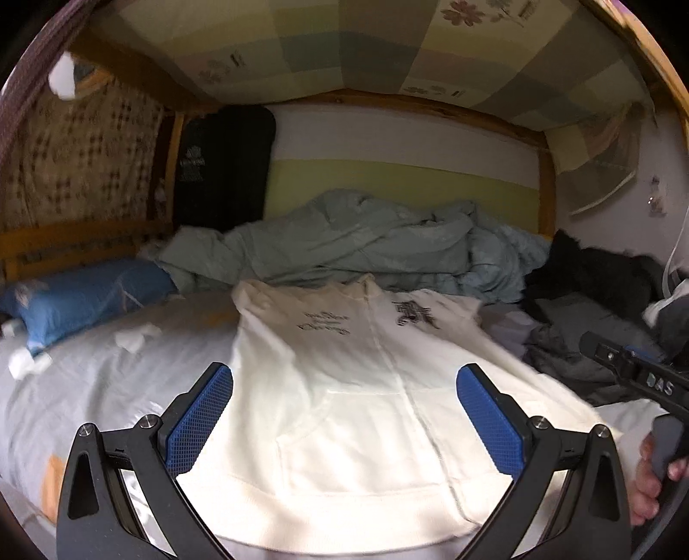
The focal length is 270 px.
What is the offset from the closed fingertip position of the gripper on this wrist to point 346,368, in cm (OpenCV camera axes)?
(0.6, 10.2, 30.7)

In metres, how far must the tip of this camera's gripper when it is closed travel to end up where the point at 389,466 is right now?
0.182

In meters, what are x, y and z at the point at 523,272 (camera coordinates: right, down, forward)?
(0.740, -0.061, 0.903)

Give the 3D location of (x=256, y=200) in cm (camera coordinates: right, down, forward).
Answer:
(-39.9, -40.3, 113.0)

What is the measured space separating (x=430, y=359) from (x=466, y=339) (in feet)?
0.369

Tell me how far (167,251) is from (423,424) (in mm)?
892

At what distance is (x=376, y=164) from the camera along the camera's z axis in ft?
3.690

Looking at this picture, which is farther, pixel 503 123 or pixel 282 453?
pixel 503 123

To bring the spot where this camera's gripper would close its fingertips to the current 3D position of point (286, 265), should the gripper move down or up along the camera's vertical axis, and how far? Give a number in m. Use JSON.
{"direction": "up", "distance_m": 0.110}

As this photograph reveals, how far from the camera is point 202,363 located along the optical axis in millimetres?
395

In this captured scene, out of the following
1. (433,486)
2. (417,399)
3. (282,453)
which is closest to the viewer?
(433,486)

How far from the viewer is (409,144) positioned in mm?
1099

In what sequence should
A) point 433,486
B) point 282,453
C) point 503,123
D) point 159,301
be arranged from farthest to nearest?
point 503,123
point 159,301
point 282,453
point 433,486

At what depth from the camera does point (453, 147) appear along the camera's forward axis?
1.098 metres

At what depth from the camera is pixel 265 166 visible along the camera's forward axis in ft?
3.596

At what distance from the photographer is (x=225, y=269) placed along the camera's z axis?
85.1cm

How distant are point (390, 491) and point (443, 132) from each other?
1379 millimetres

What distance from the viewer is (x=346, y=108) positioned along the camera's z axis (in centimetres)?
105.2

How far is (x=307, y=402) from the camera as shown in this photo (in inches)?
13.28

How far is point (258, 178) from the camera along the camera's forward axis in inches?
43.33

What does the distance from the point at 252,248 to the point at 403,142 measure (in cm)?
84.1

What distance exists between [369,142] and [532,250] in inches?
33.96

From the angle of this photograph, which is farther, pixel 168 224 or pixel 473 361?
pixel 168 224

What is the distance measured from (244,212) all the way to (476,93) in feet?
3.752

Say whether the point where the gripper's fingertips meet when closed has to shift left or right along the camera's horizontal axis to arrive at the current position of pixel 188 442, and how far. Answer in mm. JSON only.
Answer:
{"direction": "left", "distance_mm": 51}

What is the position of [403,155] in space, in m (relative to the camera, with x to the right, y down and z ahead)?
(0.283, -0.621, 1.114)

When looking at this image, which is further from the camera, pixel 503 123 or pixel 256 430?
pixel 503 123
